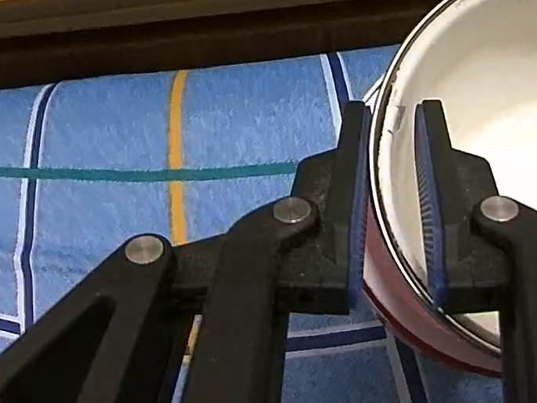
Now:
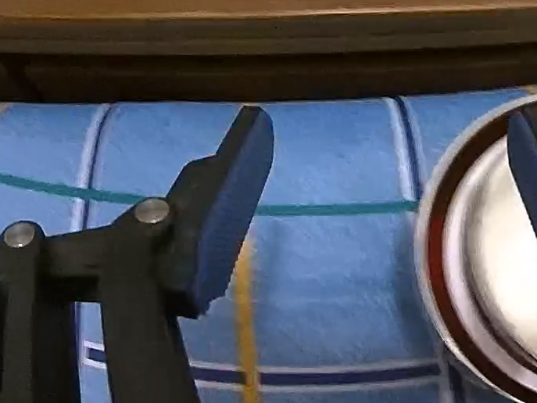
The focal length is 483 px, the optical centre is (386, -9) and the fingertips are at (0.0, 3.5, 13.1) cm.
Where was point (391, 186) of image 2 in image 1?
[326, 143]
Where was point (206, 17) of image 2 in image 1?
out of view
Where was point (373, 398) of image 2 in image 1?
[316, 366]
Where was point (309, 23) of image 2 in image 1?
out of view
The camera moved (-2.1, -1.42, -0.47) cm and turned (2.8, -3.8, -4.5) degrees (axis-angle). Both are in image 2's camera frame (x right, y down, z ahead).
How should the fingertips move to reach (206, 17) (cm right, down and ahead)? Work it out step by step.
In image 1: out of view, so can't triangulate
Depth ≈ 22.1 cm
Right of the camera ≈ -8.7 cm
Down from the camera ≈ 1.3 cm
From the fingertips = (right, down, depth) - fingertips = (-8.7, 1.3, 22.1) - (0.0, 3.5, 13.1) = (-8.7, -2.2, 9.0) cm
Would closing now pinch that exact spot? no
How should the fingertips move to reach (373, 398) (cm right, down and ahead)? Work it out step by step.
In image 1: (316, 366)
Lens distortion: too large to triangulate
Depth ≈ 13.7 cm
Right of the camera ≈ -0.5 cm
Down from the camera ≈ 15.7 cm
From the fingertips = (right, down, depth) - fingertips = (-0.5, 15.7, 13.7) - (0.0, 3.5, 13.1) = (-0.5, 12.2, 0.6) cm
Would closing now pinch that exact spot? no
